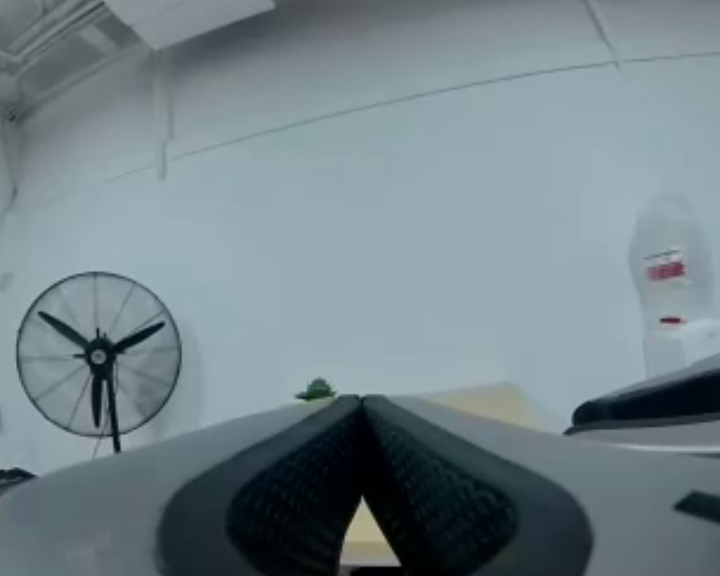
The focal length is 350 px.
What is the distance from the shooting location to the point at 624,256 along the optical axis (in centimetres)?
131.2

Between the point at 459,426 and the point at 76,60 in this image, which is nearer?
the point at 459,426

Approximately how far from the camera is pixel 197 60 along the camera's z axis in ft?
5.89

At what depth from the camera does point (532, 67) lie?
1.41 metres

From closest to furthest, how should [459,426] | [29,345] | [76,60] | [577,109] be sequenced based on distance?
[459,426], [29,345], [577,109], [76,60]

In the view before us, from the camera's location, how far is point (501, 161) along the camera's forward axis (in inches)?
56.29

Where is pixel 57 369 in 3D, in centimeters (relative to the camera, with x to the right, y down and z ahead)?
(-128.8, 40.1, 127.9)

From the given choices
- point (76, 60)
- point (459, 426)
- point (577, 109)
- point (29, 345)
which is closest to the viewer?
point (459, 426)

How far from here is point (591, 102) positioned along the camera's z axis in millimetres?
1354

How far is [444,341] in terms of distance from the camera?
144.7 cm

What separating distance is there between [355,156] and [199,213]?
0.85m

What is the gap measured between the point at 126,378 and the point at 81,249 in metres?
0.97

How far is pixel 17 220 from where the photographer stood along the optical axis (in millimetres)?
2021

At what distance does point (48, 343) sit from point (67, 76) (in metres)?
2.02

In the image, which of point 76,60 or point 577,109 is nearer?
point 577,109

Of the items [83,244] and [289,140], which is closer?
[289,140]

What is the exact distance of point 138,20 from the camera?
4.491 feet

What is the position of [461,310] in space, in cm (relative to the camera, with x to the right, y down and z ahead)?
(41.1, 9.7, 144.0)

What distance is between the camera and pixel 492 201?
56.40 inches

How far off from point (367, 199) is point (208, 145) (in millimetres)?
942

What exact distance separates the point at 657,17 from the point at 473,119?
1324 mm

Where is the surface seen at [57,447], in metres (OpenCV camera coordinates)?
(-1.844, 1.071, 1.792)

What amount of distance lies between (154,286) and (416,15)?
2017mm
